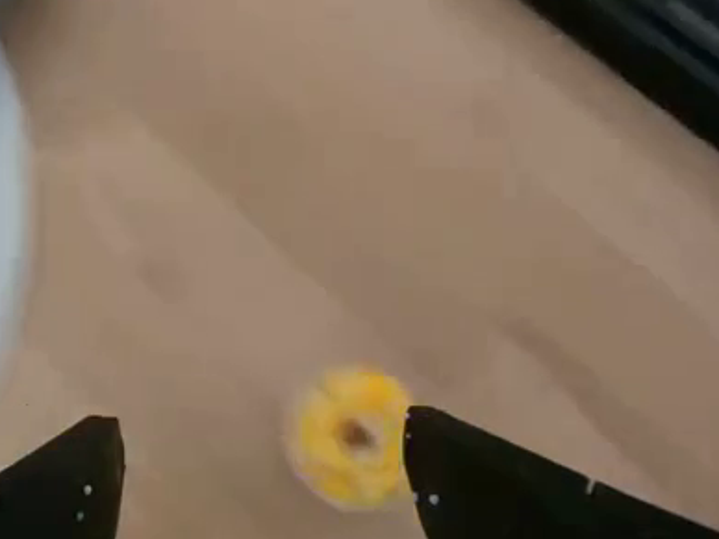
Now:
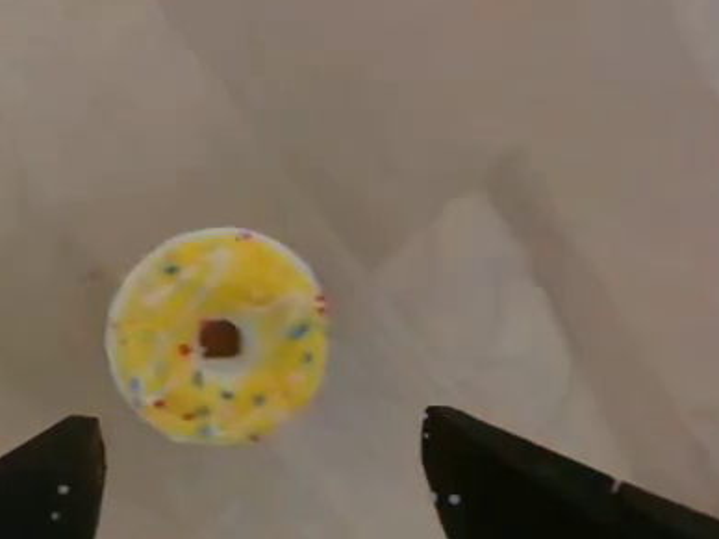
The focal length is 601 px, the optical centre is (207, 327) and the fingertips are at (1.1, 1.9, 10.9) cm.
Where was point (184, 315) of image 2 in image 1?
[331, 419]
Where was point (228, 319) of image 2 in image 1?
[359, 418]
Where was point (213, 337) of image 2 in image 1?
[351, 432]
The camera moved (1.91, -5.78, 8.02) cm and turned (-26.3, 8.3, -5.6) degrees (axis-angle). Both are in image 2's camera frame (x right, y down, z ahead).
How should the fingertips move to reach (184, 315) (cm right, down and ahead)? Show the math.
Match in image 1: (331, 419)
Lens distortion: small
With the camera's turn undone = (331, 419) rotated by (26.3, -8.3, 5.6) degrees = (248, 145)
Parallax in y = 145 - 315 = -170 px
Pixels from centre = 145 - 327 = -182 px
Depth = (focal length * move down - pixels from centre * move ahead) / parallax = (601 * (-5.78) - (-182) * 8.02) / (-170) = (-3473.78 - (-1459.64)) / (-170) = -2014.14 / (-170) = 11.8 cm
Right of the camera = (x - centre x) * depth / focal length = (184 - 207) * 11.8 / 601 = -0.5 cm
Down from the camera = (y - centre y) * depth / focal length = (315 - 327) * 11.8 / 601 = -0.2 cm
From the fingertips = (right, down, depth) - fingertips = (-0.5, -0.2, 11.8) - (1.1, 1.9, 10.9) = (-1.6, -2.1, 0.9) cm
Between the fingers? no
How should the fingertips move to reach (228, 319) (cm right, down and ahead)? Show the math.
Match in image 1: (359, 418)
Lens distortion: small
With the camera's turn undone = (359, 418) rotated by (26.3, -8.3, 5.6) degrees = (275, 147)
Parallax in y = 147 - 319 = -172 px
Pixels from centre = 147 - 327 = -180 px
Depth = (focal length * move down - pixels from centre * move ahead) / parallax = (601 * (-5.78) - (-180) * 8.02) / (-172) = (-3473.78 - (-1443.6)) / (-172) = -2030.18 / (-172) = 11.8 cm
Right of the camera = (x - centre x) * depth / focal length = (228 - 207) * 11.8 / 601 = 0.4 cm
Down from the camera = (y - centre y) * depth / focal length = (319 - 327) * 11.8 / 601 = -0.2 cm
From the fingertips = (right, down, depth) - fingertips = (0.4, -0.2, 11.8) - (1.1, 1.9, 10.9) = (-0.7, -2.1, 0.9) cm
Between the fingers? no
